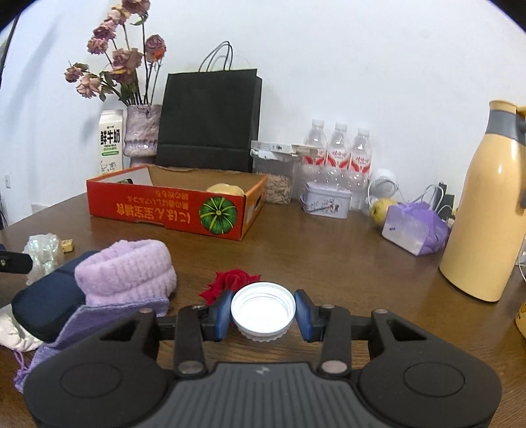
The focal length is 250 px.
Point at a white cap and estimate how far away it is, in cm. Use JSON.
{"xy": [262, 311], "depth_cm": 12.5}
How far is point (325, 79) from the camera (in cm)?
54.7
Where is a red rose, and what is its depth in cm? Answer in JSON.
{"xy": [230, 280], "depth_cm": 20.8}
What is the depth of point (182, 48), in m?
0.553
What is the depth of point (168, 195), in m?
0.355
